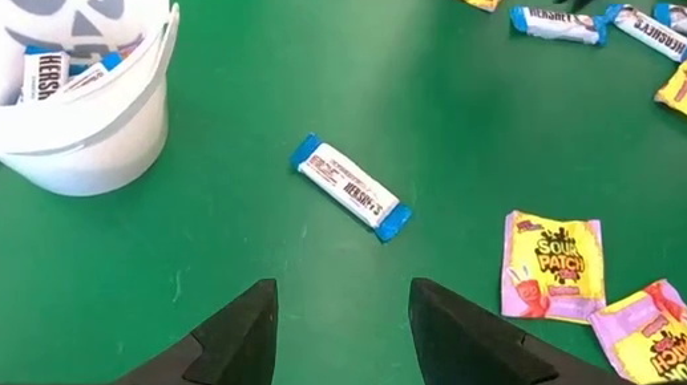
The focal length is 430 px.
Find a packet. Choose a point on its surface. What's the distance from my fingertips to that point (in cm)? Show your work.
Where the fingertips would meet: pixel (349, 300), depth ≈ 11.0 cm
Packet: pixel (553, 287), depth ≈ 29.9 cm
Ahead = object depth - fingertip depth = 29.9 - 11.0 = 18.9 cm
Right of the fingertips ≈ 16.0 cm
Down from the fingertips ≈ 2.5 cm
Total distance = √(ahead² + right² + down²) = √(18.9² + 16.0² + 2.5²) = 24.9 cm
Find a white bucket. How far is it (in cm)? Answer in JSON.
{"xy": [81, 140], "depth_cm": 21.4}
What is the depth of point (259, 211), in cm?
30.5
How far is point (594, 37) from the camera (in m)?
0.404
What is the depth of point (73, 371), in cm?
25.3
